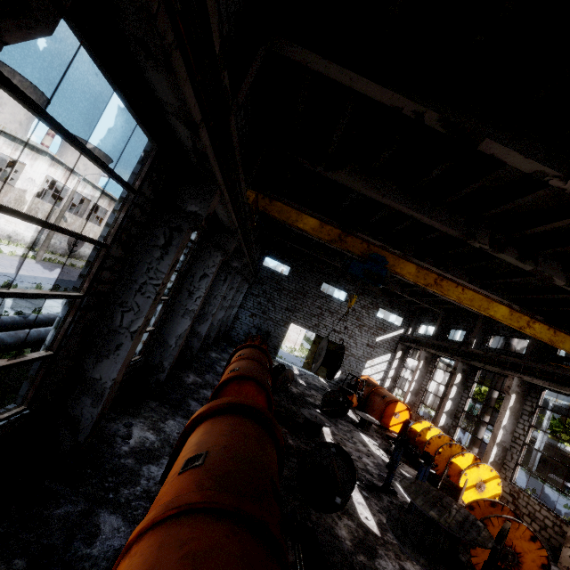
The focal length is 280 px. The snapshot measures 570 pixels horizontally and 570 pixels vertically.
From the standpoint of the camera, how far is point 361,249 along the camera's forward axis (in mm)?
12156

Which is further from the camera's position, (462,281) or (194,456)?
(462,281)

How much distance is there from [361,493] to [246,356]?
258 inches

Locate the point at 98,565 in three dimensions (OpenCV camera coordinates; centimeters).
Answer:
(-284, 428, 434)

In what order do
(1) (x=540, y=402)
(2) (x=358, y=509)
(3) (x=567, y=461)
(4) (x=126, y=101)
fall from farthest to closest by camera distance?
1. (3) (x=567, y=461)
2. (1) (x=540, y=402)
3. (2) (x=358, y=509)
4. (4) (x=126, y=101)

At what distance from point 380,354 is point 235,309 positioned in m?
15.3

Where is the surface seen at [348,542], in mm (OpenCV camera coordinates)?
(1603, 6492, 7176)

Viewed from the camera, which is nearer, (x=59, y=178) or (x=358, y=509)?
(x=358, y=509)

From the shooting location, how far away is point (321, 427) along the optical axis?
1297 centimetres

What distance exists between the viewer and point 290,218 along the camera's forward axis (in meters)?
12.0

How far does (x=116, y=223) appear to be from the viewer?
5.03 meters

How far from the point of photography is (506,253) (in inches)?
437

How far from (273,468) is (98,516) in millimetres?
3216

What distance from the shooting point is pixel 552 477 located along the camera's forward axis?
109 feet

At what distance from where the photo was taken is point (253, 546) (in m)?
3.13

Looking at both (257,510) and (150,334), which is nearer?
(257,510)

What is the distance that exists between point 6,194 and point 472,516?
131ft

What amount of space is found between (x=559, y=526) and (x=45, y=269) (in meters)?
36.7

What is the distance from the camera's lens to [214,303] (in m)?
14.6

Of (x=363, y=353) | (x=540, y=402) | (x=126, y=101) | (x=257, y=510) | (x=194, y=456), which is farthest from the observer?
(x=363, y=353)

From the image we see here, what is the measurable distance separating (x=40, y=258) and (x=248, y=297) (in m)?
19.9

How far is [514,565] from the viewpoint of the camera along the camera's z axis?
307 inches

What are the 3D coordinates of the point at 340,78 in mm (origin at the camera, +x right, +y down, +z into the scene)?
(1302, -4824, 6668)
